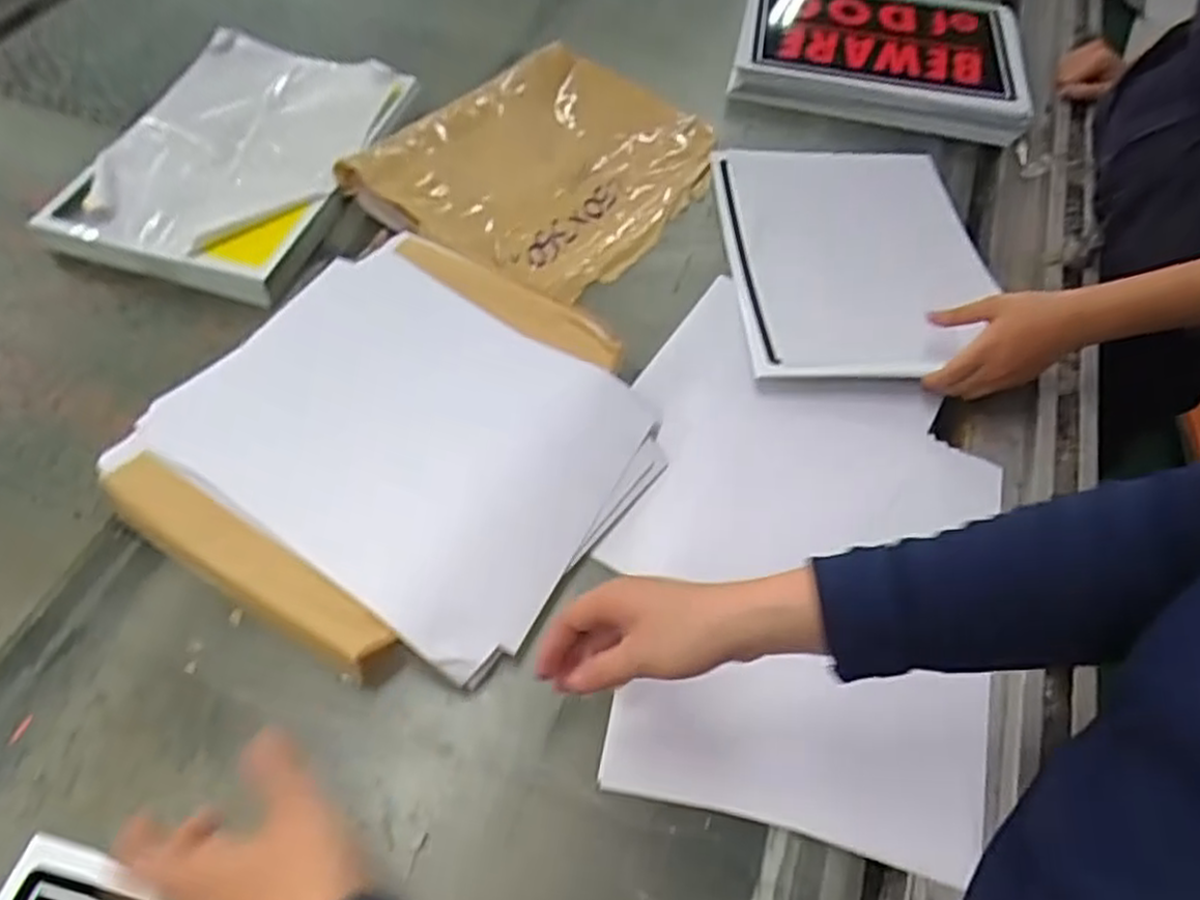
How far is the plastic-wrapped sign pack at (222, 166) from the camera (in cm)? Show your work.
Endpoints: (30, 227), (415, 79)
Actual size ~ 44.4 cm
Size in pixels = sqrt((415 - 30)**2 + (227 - 79)**2) = 412 px
Focal length ~ 790 px
Distance = focal length * actual size / size in pixels = 790 * 44.4 / 412 = 85.1 cm
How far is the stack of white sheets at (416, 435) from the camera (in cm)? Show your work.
Endpoints: (538, 295), (272, 621)
Actual size ~ 35.0 cm
Size in pixels = sqrt((538 - 272)**2 + (621 - 295)**2) = 421 px
Distance = focal length * actual size / size in pixels = 790 * 35.0 / 421 = 65.7 cm
